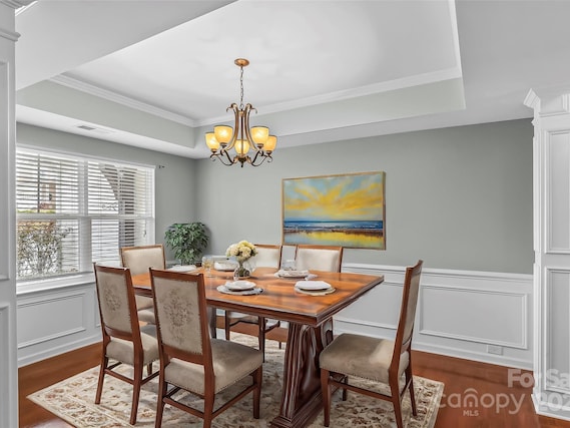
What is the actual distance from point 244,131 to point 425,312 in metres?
2.63

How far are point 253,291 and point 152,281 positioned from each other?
68cm

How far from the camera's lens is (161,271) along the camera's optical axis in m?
2.05

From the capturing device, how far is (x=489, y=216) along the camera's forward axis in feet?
11.0

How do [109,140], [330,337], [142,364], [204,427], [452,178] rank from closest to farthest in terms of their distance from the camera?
[204,427]
[142,364]
[330,337]
[452,178]
[109,140]

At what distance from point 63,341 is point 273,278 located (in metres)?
2.43

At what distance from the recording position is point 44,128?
3.56m

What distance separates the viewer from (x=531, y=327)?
3140 millimetres

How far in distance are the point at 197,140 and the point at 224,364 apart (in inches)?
127

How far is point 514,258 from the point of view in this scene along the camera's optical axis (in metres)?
3.24

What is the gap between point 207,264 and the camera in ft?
10.6

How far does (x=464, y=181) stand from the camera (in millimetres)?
3456

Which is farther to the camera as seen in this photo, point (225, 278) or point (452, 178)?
point (452, 178)

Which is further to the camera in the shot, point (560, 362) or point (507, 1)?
point (560, 362)

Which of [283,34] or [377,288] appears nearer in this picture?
[283,34]

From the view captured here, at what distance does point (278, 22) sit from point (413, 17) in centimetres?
86

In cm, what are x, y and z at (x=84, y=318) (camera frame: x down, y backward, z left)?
(115, -378, 220)

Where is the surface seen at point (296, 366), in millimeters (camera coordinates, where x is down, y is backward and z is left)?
(1009, -2255, -74)

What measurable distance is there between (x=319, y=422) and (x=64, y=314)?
2875 millimetres

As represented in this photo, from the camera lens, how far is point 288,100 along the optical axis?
3783mm

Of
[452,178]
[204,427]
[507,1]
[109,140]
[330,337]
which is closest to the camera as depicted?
[507,1]

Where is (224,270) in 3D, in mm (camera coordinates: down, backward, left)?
(534, -3252, 571)

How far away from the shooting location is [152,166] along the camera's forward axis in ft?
15.4
